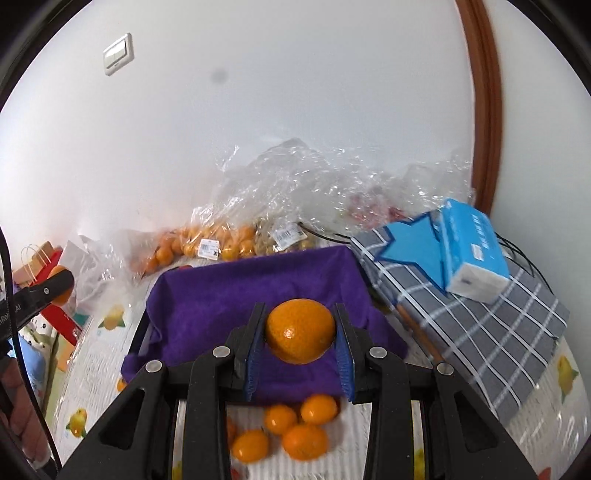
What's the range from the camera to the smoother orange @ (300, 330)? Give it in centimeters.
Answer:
About 9.2cm from the camera.
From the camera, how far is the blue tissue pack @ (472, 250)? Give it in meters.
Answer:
Maybe 0.218m.
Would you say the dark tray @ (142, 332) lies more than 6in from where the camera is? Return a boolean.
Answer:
True
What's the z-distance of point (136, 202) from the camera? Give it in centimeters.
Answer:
The depth is 46.1cm.
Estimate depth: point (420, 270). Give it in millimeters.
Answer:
272mm or so.
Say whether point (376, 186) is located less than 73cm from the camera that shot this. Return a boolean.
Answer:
True
